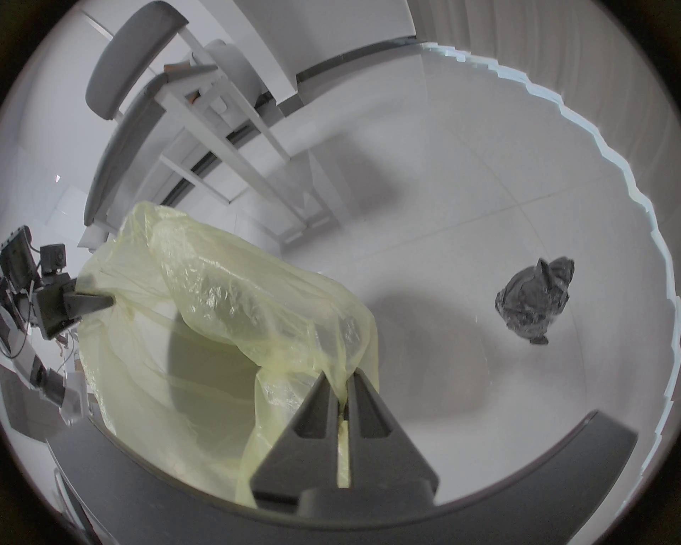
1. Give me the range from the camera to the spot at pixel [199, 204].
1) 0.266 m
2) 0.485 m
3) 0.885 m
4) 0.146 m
3)
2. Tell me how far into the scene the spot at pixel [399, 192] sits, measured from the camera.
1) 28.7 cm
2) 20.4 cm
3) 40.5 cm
3)
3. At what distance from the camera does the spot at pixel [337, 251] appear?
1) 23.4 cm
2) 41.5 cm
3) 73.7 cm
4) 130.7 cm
2)
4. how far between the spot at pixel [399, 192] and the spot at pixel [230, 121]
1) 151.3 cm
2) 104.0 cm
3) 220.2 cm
2)
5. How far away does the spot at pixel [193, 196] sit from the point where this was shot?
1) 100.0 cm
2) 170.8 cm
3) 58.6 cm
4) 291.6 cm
1)
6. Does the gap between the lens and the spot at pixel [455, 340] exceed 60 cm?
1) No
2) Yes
1)
